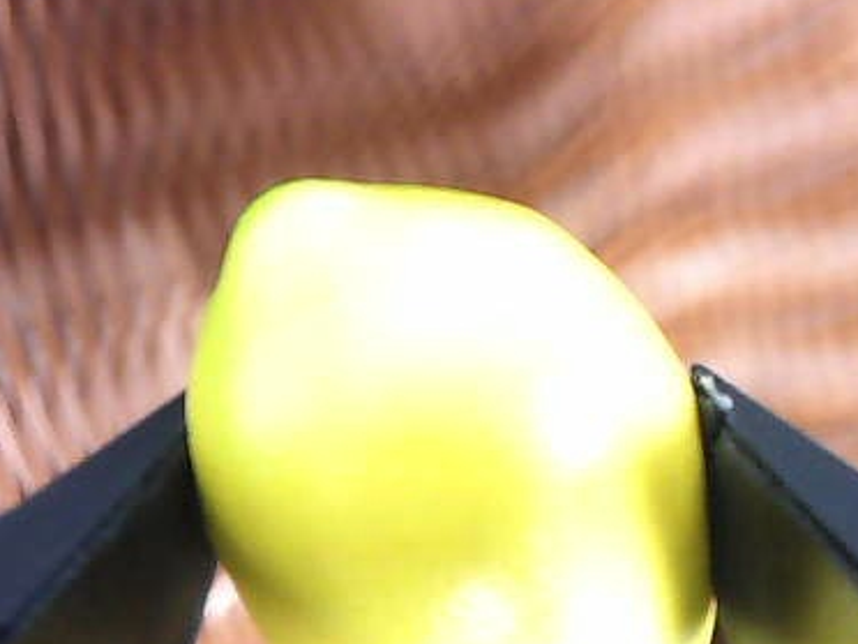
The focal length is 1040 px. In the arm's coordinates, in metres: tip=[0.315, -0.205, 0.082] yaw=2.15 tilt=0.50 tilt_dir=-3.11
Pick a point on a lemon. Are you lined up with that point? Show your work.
Lemon: at (453, 455)
Going straight down, the gripper lands at: (457, 405)
Gap right in the image ≈ -0.010 m
Gap up in the image ≈ 0.001 m
Image right, in the arm's axes = (cos(yaw), sin(yaw)) = (cos(2.15), sin(2.15)) = (-0.547, 0.837)
Image up, in the arm's axes = (-sin(yaw), cos(yaw)) = (-0.837, -0.547)
Move = gap right · image right + gap up · image up = -0.010 · (-0.547, 0.837) + 0.001 · (-0.837, -0.547) = (0.005, -0.009) m
New position = tip + move = (0.315, -0.205) + (0.005, -0.009) = (0.320, -0.214) m
Length of the move = √(0.005² + (-0.009)²) = 0.010 m
Lined up (within 0.02 m)? 0.010 < 0.02, so yes
